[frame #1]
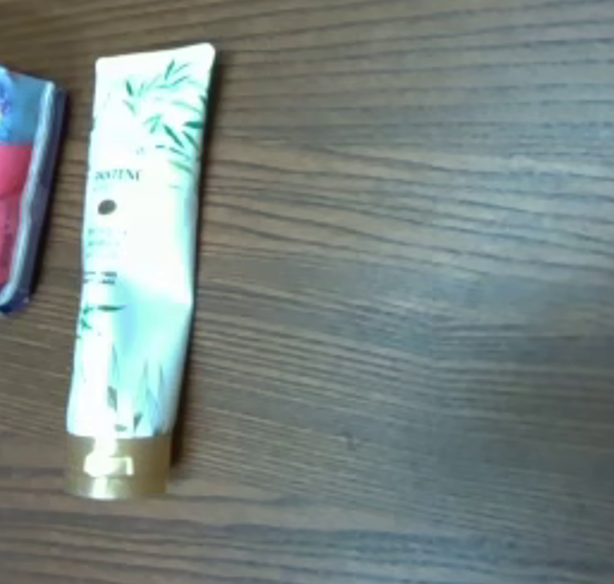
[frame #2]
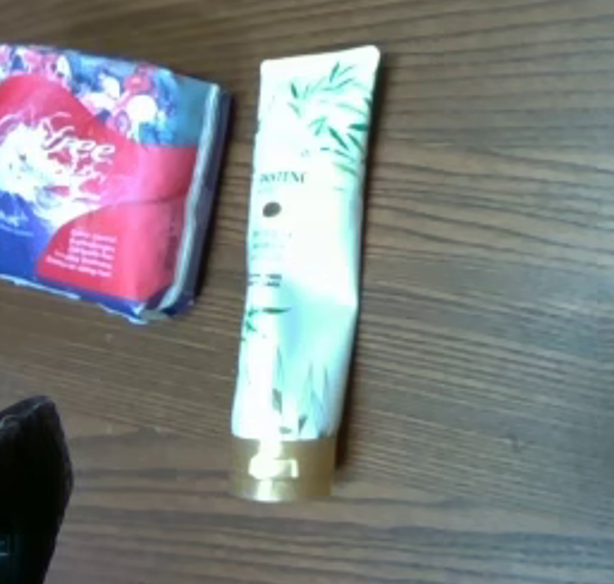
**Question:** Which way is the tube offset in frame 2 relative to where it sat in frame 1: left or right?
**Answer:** right

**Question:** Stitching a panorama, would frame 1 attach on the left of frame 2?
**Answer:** no

